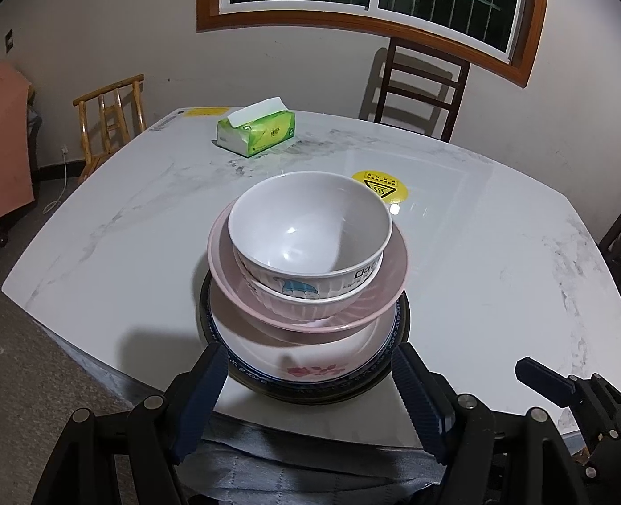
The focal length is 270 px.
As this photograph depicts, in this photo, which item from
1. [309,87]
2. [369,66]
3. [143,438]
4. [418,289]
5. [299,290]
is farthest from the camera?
[309,87]

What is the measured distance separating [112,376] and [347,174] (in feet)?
1.490

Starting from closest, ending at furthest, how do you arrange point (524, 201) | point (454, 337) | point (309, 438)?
point (309, 438) → point (454, 337) → point (524, 201)

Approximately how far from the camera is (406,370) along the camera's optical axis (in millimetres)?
92

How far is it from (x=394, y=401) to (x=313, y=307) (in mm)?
132

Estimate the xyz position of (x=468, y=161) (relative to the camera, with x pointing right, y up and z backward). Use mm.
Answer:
(401, 240, -592)

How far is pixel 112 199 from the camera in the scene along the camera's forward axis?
1.277 ft

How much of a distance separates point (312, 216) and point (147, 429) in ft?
0.684

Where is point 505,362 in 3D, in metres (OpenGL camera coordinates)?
(0.231, -0.124, -0.243)

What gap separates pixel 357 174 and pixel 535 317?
0.375 m

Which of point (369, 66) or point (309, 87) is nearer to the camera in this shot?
point (369, 66)

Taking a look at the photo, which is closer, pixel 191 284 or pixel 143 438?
pixel 143 438

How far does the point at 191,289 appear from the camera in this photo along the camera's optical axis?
0.283 meters

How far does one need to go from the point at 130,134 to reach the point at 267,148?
1254 millimetres

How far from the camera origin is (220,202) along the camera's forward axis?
0.388 m

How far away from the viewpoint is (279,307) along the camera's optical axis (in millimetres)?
180

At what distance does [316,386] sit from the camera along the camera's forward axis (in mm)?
190

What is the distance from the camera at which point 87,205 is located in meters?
0.381

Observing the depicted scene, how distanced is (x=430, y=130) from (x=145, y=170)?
1.220 meters

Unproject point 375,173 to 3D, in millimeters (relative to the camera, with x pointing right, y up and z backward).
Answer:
(118, 146, -478)

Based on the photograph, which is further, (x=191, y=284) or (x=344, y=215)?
(x=191, y=284)

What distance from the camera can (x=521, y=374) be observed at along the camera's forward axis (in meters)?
0.140

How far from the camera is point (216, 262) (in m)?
0.183
